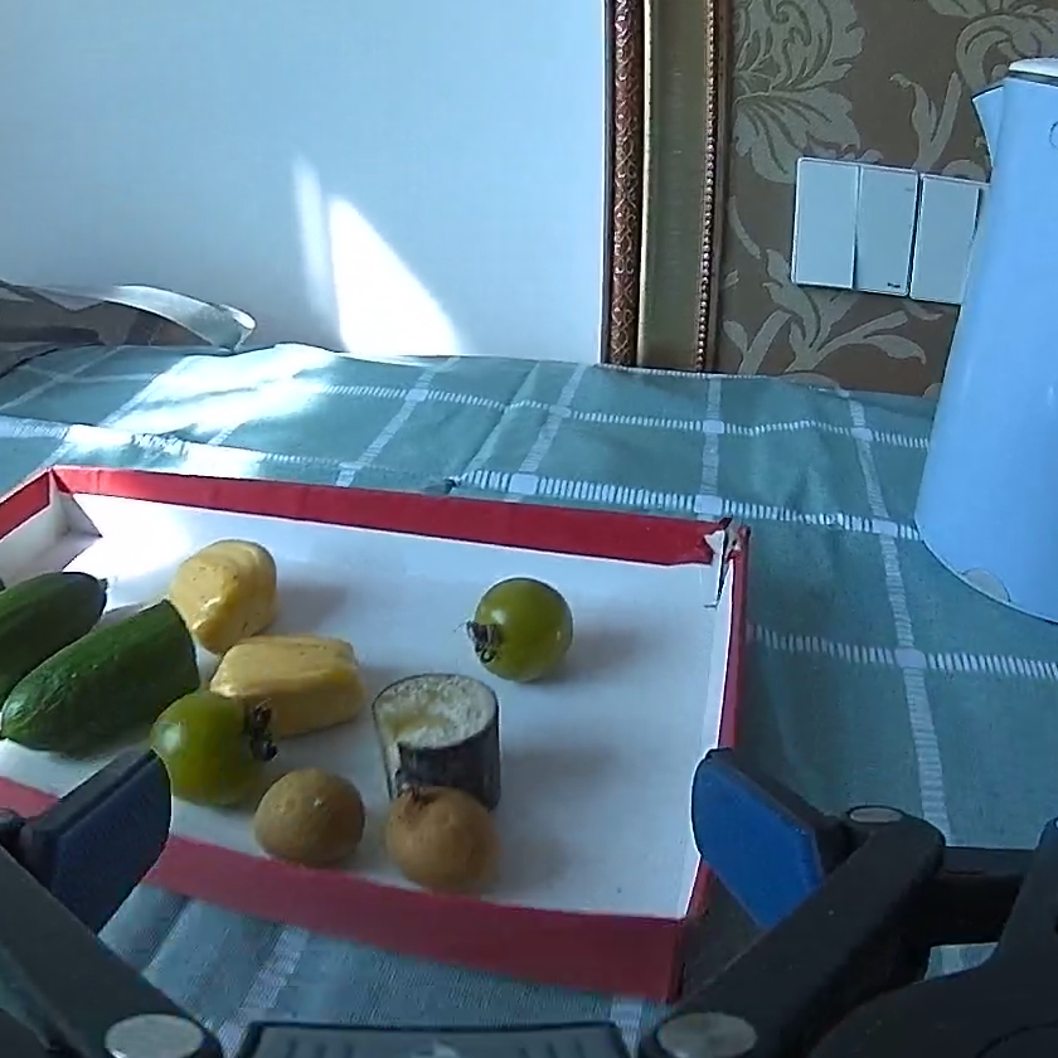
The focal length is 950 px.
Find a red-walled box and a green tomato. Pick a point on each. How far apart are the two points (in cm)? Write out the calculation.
Red-walled box: at (402, 603), depth ≈ 36.9 cm
Green tomato: at (520, 632), depth ≈ 31.3 cm
Offset in the image plane ≈ 4.2 cm
Depth offset = 36.9 - 31.3 = 5.6 cm
Total distance = √(offset in the image plane² + depth offset²) = √(4.2² + 5.6²) = 7.0 cm
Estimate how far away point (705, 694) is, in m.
0.31
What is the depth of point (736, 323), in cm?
63.6
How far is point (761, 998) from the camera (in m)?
0.06
